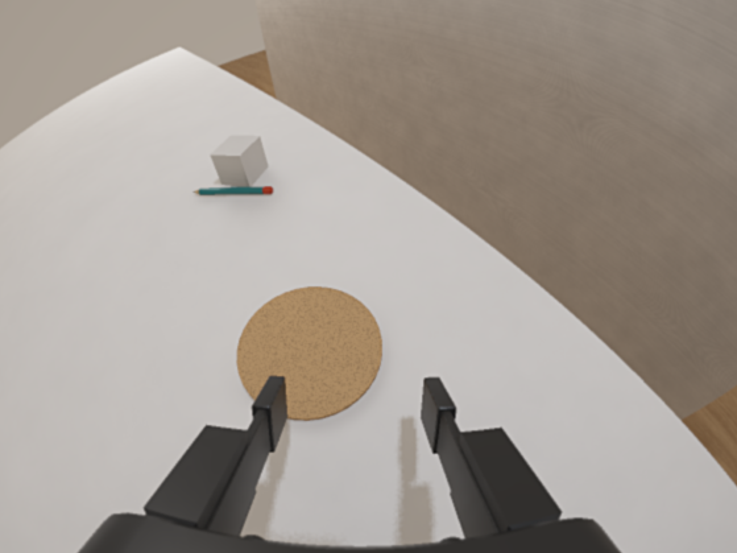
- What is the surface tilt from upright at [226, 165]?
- 0°.
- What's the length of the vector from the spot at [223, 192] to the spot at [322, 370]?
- 21.1 centimetres.
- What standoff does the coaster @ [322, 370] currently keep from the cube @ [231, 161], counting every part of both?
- 14.2 centimetres.
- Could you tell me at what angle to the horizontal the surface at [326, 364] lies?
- 0°.
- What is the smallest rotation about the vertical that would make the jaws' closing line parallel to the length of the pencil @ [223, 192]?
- 9°.
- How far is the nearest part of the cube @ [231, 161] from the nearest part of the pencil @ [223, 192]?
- 0.5 centimetres.
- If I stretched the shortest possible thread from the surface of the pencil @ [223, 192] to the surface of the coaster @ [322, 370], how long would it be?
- 11.8 centimetres.
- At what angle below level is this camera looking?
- 52°.
